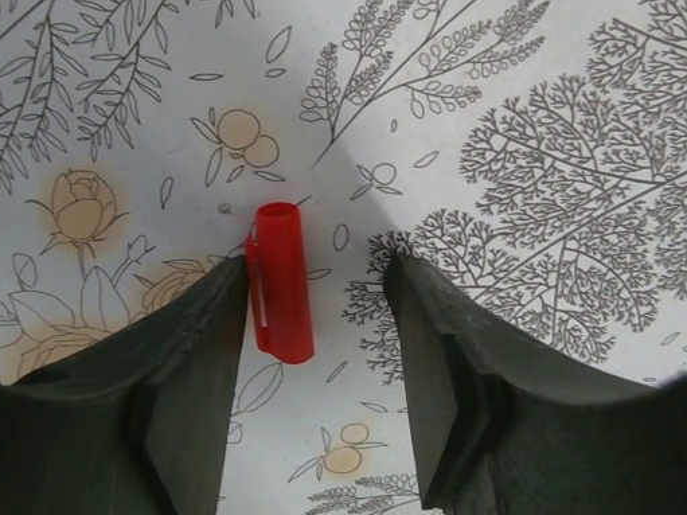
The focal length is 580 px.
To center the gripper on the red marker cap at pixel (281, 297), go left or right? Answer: Left.
